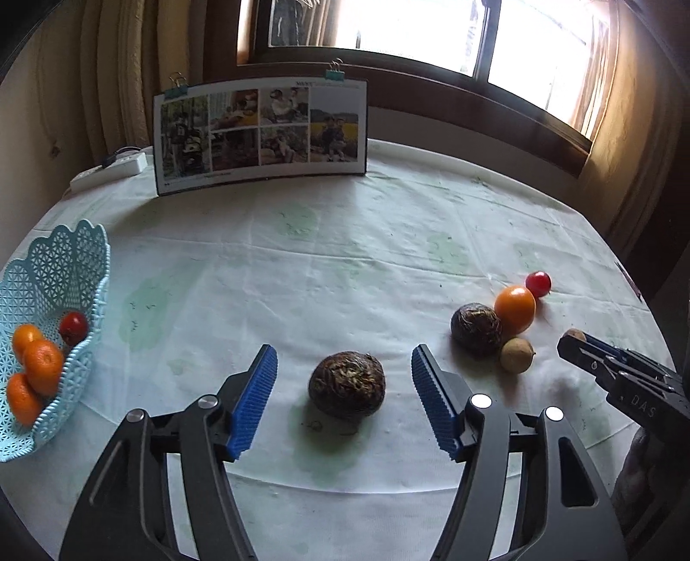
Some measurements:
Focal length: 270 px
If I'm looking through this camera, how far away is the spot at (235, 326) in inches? 6.6 inches
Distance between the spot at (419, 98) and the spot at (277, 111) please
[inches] 19.8 inches
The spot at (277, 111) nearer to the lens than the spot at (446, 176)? Yep
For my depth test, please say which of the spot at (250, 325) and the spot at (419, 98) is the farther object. The spot at (419, 98)
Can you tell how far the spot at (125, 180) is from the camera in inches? 12.5 inches
